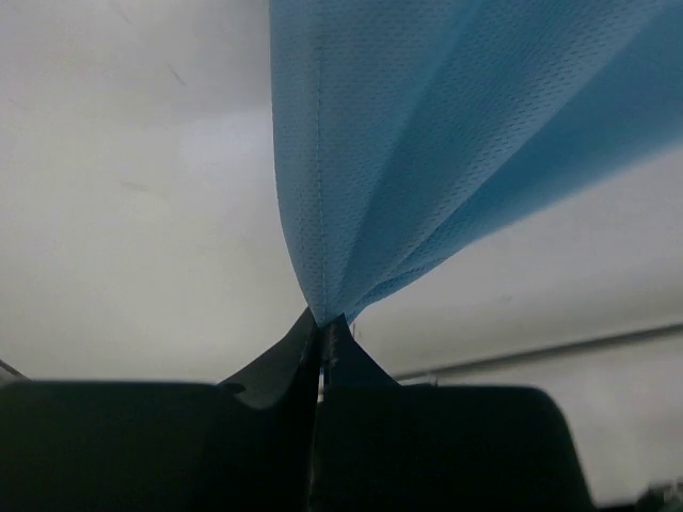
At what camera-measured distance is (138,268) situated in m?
0.274

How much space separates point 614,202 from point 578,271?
0.208ft

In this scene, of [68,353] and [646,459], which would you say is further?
[646,459]

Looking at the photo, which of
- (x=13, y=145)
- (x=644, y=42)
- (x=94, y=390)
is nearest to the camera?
(x=94, y=390)

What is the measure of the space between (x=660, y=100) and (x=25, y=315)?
0.416 meters

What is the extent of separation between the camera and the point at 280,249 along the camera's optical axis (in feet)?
0.903

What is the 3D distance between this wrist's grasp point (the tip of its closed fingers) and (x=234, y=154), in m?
0.120

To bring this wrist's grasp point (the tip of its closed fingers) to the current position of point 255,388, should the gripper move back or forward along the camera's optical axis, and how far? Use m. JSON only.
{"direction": "back", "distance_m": 0.076}

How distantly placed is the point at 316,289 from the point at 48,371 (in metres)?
0.318

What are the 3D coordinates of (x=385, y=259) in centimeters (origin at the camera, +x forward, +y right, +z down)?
(14.8, 1.6, 0.0)

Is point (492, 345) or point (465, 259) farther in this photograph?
point (492, 345)

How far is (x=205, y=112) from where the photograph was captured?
21.1cm

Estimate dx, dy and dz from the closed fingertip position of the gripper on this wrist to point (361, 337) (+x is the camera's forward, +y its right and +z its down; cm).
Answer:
(19.7, 2.2, 4.7)

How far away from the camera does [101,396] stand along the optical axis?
3.3 centimetres

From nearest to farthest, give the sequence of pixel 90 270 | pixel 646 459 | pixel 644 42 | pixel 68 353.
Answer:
pixel 644 42, pixel 90 270, pixel 68 353, pixel 646 459

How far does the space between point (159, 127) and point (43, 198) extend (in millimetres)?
85

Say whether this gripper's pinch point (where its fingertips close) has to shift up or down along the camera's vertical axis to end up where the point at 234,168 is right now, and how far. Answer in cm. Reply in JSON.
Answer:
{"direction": "up", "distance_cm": 6.8}

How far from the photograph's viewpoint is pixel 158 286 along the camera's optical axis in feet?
0.941

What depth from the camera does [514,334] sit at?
1.193ft

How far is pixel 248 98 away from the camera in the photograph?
208 millimetres

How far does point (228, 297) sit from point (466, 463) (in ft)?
0.935

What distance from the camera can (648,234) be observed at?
29.7cm

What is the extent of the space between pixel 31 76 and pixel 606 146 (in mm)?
293

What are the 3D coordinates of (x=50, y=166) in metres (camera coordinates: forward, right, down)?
(0.222, -0.156, -0.050)

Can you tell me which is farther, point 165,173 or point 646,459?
point 646,459

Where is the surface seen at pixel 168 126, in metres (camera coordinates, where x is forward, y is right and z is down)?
(0.214, -0.089, -0.068)

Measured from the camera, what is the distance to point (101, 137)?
21.4 centimetres
